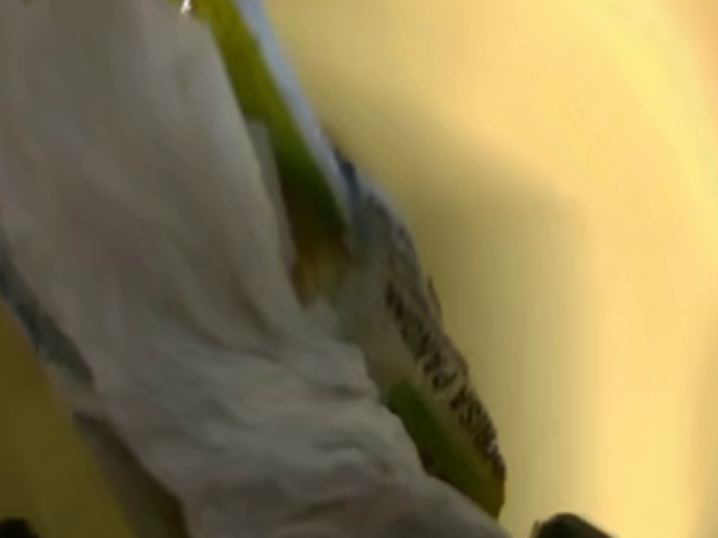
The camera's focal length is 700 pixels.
Operator: What's the camera's distance to pixel (67, 165)?
Robot: Depth: 74 mm.
Operator: Can you estimate how far pixel (473, 509) is from pixel (67, 165)?
Robot: About 62 mm.
Operator: Length of the straight line joining pixel (95, 5) and pixel (518, 517)?
Robot: Around 98 mm.
Operator: So how far away from us is pixel (129, 95) in this picture?
Robot: Approximately 75 mm.
